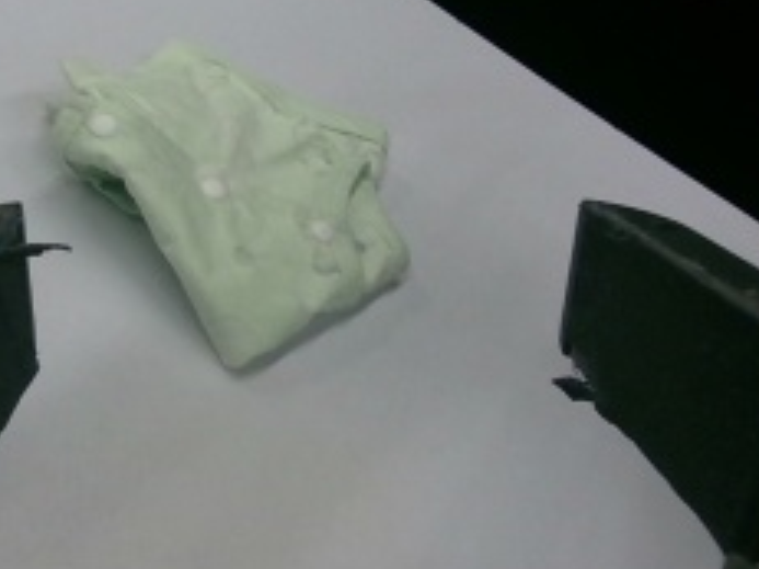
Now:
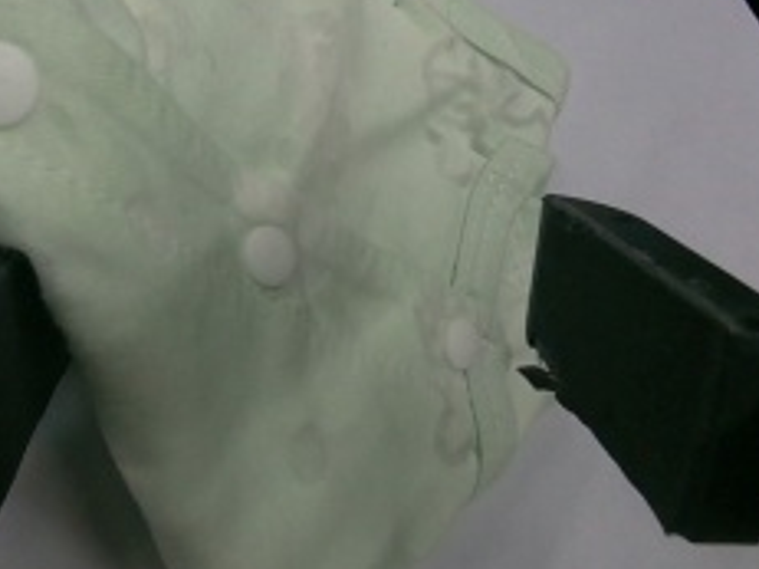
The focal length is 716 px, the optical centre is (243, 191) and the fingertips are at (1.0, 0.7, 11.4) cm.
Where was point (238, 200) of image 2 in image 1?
[198, 170]
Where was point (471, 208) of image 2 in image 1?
[325, 184]
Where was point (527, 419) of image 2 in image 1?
[375, 273]
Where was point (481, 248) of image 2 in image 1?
[333, 198]
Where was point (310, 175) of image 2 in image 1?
[231, 165]
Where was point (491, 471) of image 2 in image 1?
[350, 284]
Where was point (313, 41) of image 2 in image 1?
[228, 123]
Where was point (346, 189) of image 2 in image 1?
[254, 175]
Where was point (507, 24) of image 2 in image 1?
[347, 116]
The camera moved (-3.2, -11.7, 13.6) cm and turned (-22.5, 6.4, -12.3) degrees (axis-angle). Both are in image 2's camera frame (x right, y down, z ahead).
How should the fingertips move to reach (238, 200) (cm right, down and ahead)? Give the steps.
Same point in image 1: (198, 170)
Lens distortion: small
Without the rotation = (198, 170) rotated by (22.5, -6.4, 12.3) degrees = (147, -151)
Parallax in y = -151 - 200 = -351 px
Pixels from centre = -151 - 191 = -342 px
Depth = (focal length × move down - pixels from centre × move ahead) / parallax = (716 × (-11.7) - (-342) × 13.6) / (-351) = (-8377.2 - (-4651.2)) / (-351) = -3726 / (-351) = 10.6 cm
Right of the camera = (x - centre x) × depth / focal length = (238 - 243) × 10.6 / 716 = -0.1 cm
Down from the camera = (y - centre y) × depth / focal length = (200 - 191) × 10.6 / 716 = 0.1 cm
Offset = (right, down, depth) - fingertips = (-0.1, 0.1, 10.6) - (1.0, 0.7, 11.4) = (-1.1, -0.6, -0.8) cm
Is that point where the fingertips would close? yes
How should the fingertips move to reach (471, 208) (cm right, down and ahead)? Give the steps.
Same point in image 1: (325, 184)
Lens distortion: small
Without the rotation = (325, 184) rotated by (22.5, -6.4, 12.3) degrees = (279, -100)
Parallax in y = -100 - 208 = -308 px
Pixels from centre = -100 - 191 = -291 px
Depth = (focal length × move down - pixels from centre × move ahead) / parallax = (716 × (-11.7) - (-291) × 13.6) / (-308) = (-8377.2 - (-3957.6)) / (-308) = -4419.6 / (-308) = 14.3 cm
Right of the camera = (x - centre x) × depth / focal length = (471 - 243) × 14.3 / 716 = 4.6 cm
Down from the camera = (y - centre y) × depth / focal length = (208 - 191) × 14.3 / 716 = 0.3 cm
Offset = (right, down, depth) - fingertips = (4.6, 0.3, 14.3) - (1.0, 0.7, 11.4) = (3.6, -0.4, 2.9) cm
Is that point where the fingertips would close? no
